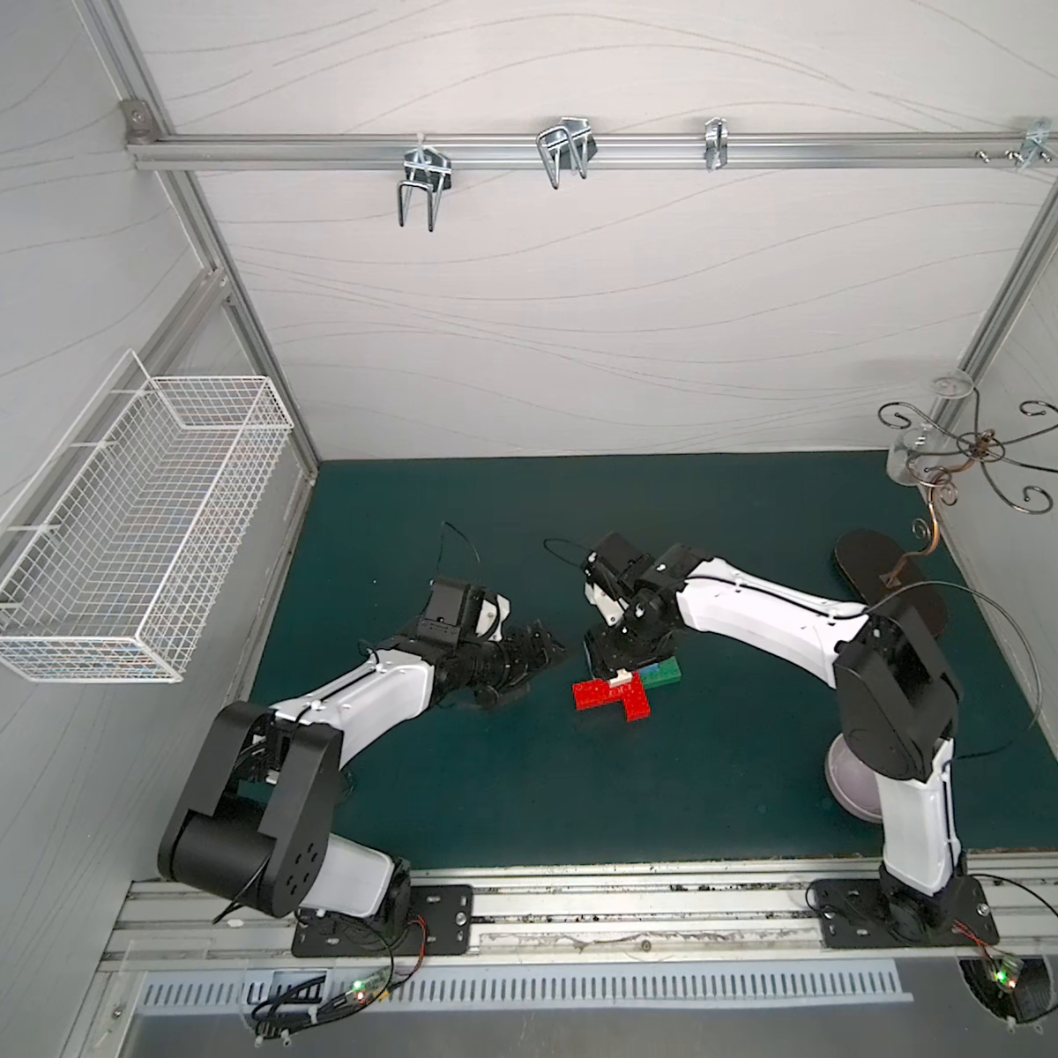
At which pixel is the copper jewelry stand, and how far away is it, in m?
(897, 585), 1.041 m
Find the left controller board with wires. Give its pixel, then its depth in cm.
(278, 1013), 70.9 cm
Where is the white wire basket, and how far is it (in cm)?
(117, 552), 70.3 cm
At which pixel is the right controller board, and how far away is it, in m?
(1017, 987), 0.735 m
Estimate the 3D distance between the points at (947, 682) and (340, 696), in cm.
51.0
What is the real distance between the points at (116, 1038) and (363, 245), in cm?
99.8
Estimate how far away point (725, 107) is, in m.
0.814
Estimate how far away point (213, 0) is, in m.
0.733
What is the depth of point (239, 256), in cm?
94.7
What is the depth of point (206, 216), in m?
0.889
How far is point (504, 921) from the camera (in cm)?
76.5
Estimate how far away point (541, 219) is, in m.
0.919
